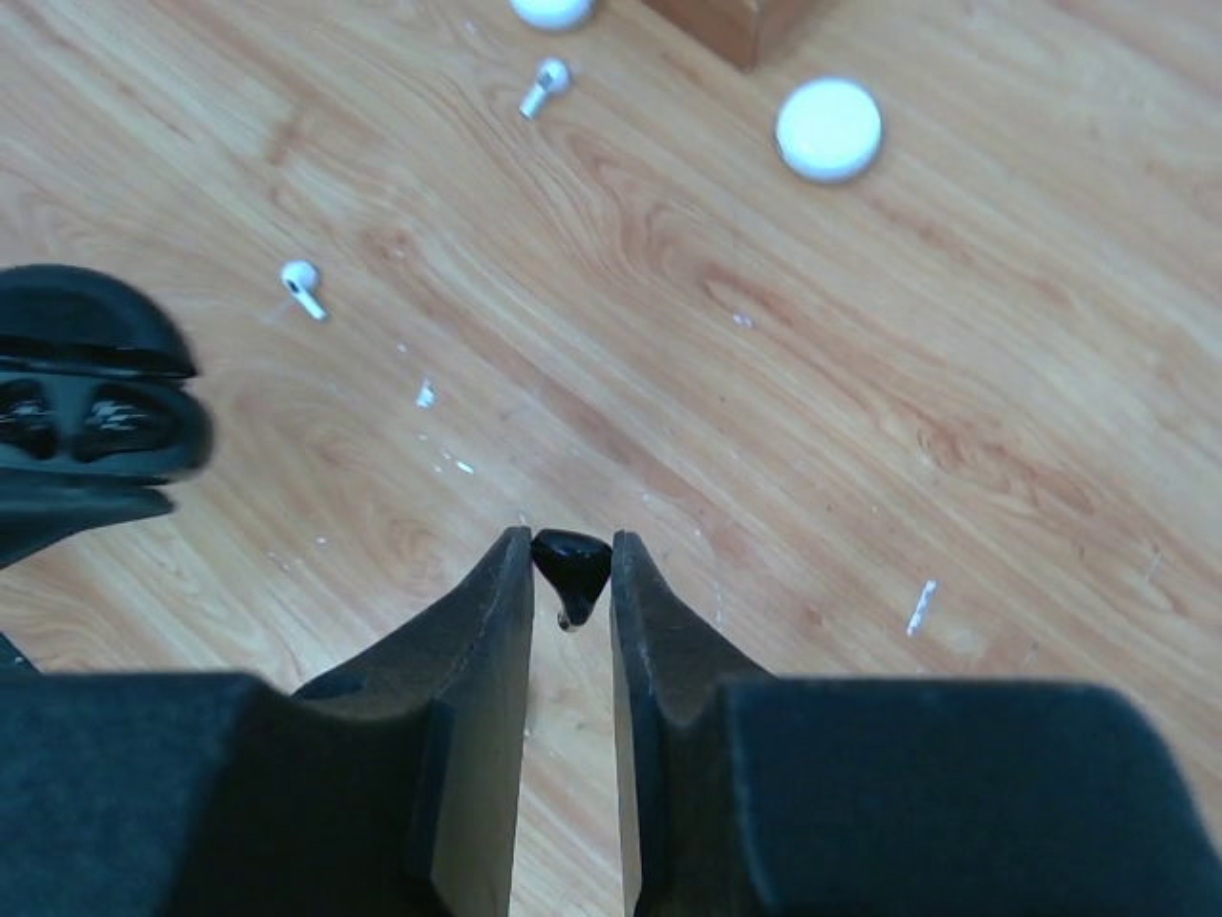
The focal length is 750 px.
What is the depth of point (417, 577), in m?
0.35
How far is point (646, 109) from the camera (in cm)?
38.5
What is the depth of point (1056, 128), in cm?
36.3
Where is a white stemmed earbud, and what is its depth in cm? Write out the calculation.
Pixel: (554, 81)
Endpoints: (537, 112), (560, 61)
Span in the image = √((560 - 537)² + (112 - 61)²) = 56 px
Actual span ≈ 2.7 cm
Depth = focal length × actual span / span in the image = 750 × 2.7 / 56 = 36.2 cm
